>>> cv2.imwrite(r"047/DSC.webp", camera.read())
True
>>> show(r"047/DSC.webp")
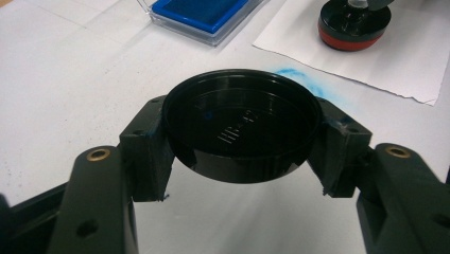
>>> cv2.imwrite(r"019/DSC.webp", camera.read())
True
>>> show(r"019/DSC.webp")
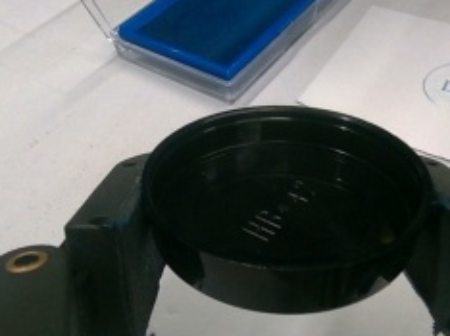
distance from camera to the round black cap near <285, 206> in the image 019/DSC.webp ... 109 millimeters
